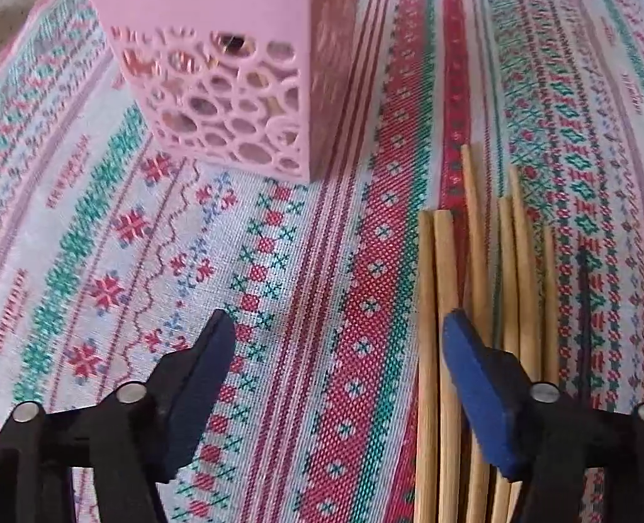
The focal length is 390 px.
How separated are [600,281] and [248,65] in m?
0.162

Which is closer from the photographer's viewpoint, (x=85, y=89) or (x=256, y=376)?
(x=256, y=376)

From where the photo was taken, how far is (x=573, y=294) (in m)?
0.136

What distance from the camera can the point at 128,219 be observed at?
14.4 centimetres

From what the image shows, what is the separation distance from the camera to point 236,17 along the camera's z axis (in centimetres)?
7.7

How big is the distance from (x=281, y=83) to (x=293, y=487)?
0.125m

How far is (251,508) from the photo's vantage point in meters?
0.111

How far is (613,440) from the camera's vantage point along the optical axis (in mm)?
60

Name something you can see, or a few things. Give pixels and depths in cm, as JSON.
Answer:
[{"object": "patterned tablecloth", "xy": [89, 250], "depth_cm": 13.9}, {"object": "pink perforated holder", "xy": [221, 41], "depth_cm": 8.8}]

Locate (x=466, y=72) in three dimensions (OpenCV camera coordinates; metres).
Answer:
(0.075, -0.097, 0.174)

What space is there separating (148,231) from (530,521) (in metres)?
0.150

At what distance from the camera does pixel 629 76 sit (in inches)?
7.31

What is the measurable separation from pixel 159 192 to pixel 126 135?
0.039 m

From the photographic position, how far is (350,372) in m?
0.128

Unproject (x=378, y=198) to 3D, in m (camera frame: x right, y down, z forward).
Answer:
(0.022, -0.024, 0.149)

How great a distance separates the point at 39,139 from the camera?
6.15 inches

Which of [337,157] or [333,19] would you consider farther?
[337,157]

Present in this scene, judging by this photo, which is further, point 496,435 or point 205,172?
point 205,172
